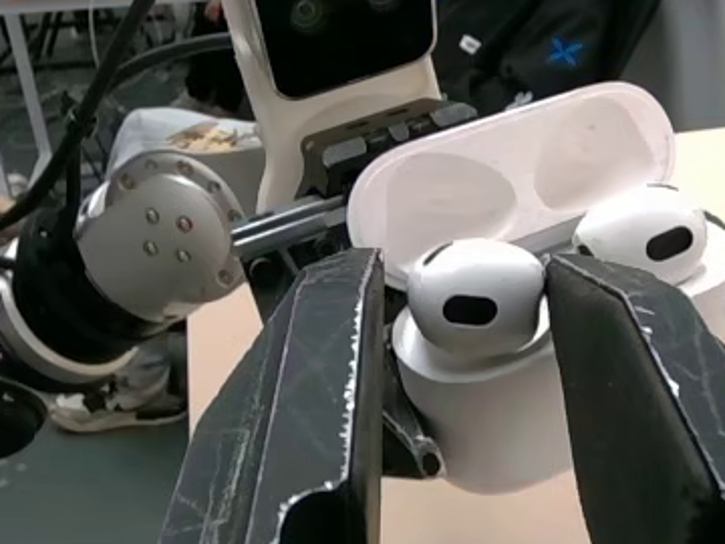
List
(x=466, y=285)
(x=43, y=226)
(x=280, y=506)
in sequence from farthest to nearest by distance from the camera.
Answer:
(x=43, y=226) > (x=466, y=285) > (x=280, y=506)

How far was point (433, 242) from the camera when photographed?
0.126m

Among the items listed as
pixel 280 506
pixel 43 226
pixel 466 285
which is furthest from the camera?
pixel 43 226

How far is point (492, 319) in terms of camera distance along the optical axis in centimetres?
10.9

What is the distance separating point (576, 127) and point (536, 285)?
1.40 inches

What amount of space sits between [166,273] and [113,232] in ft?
0.071

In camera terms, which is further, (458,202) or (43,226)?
(43,226)

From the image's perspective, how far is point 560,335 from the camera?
3.69 inches

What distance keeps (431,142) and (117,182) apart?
0.162 meters

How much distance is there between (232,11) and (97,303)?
150 millimetres

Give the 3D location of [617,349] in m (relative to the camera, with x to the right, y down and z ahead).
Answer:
(0.024, 0.007, 0.074)

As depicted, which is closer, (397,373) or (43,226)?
(397,373)

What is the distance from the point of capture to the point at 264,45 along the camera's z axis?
170 millimetres

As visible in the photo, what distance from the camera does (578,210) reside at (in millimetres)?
127

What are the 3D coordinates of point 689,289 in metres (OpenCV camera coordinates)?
(0.051, 0.003, 0.120)

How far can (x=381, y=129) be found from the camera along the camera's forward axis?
18.3 cm

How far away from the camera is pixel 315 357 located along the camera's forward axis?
69 mm

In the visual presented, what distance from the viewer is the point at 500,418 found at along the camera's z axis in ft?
0.395

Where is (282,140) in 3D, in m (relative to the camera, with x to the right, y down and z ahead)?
(-0.019, -0.031, 0.188)

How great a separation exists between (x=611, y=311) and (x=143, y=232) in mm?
214

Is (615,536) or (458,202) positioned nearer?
(615,536)

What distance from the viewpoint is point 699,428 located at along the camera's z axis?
0.203 ft
